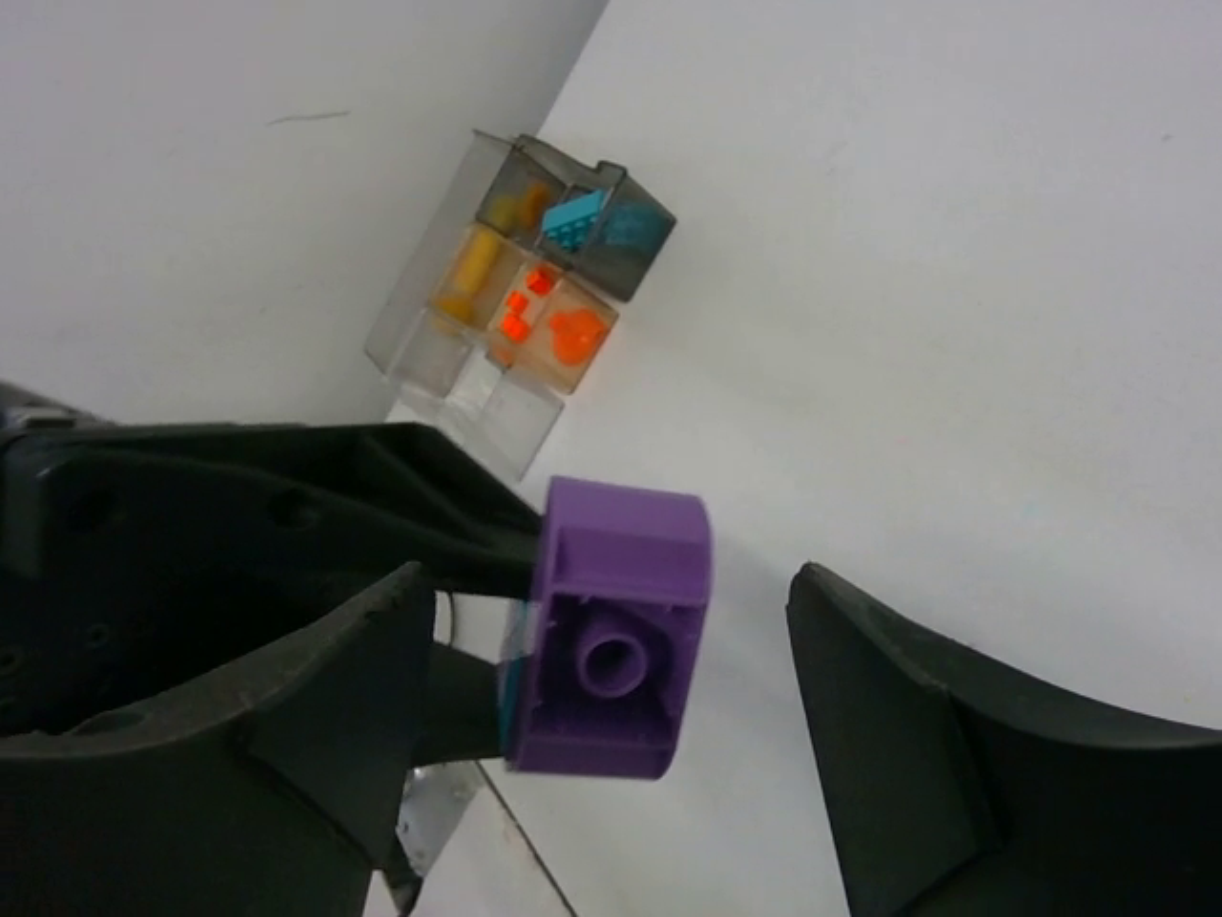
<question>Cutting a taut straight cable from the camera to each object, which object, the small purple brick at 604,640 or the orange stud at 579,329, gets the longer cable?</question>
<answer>the orange stud</answer>
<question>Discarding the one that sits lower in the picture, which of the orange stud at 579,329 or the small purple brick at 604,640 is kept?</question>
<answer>the orange stud</answer>
